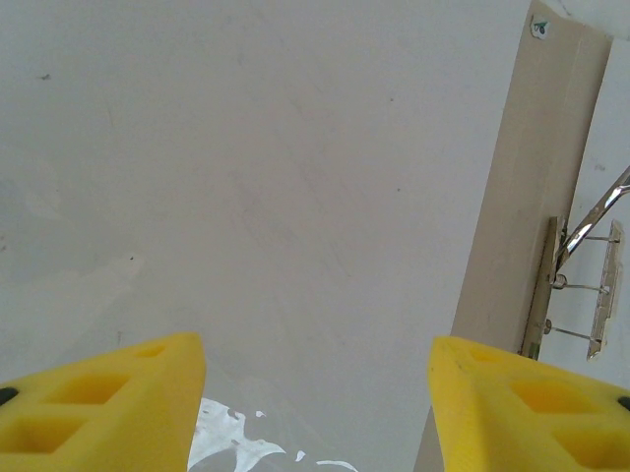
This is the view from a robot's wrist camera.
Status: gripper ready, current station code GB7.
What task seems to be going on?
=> Possibly reaching for something with the gripper
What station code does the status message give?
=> The station code is GB7.
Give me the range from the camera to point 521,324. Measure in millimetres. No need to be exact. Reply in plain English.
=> The distance from the camera to point 521,324 is 202 millimeters.
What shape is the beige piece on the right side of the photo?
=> It is a long, straight strip.
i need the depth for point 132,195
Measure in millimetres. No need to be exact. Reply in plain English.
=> In camera coordinates, point 132,195 has a depth of 138 millimeters.
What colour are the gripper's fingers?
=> The gripper's fingers are yellow.
